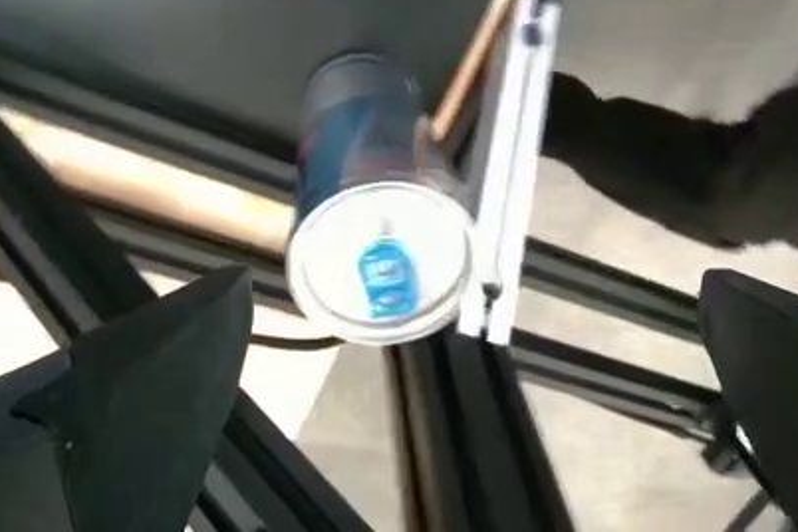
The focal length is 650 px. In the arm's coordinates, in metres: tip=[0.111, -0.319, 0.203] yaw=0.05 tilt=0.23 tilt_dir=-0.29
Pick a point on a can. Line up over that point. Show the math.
Can: pixel (382, 231)
Spot straight below the gripper: (363, 80)
Gap right in the image ≈ -0.007 m (as if seen from straight overhead; perspective puts the point's pixel right of the landing spot)
Gap up in the image ≈ -0.022 m
Image right, in the arm's axes = (cos(yaw), sin(yaw)) = (cos(0.05), sin(0.05)) = (0.999, 0.050)
Image up, in the arm's axes = (-sin(yaw), cos(yaw)) = (-0.050, 0.999)
Move = gap right * image right + gap up * image up = -0.007 * (0.999, 0.050) + (-0.022) * (-0.050, 0.999) = (-0.006, -0.022) m
Goal = tip + move = (0.111, -0.319) + (-0.006, -0.022) = (0.105, -0.341) m
Distance to move = sqrt((-0.006)^2 + (-0.022)^2) = 0.023 m
Lined up before moving (within 0.02 m)? 0.023 >= 0.02, so no
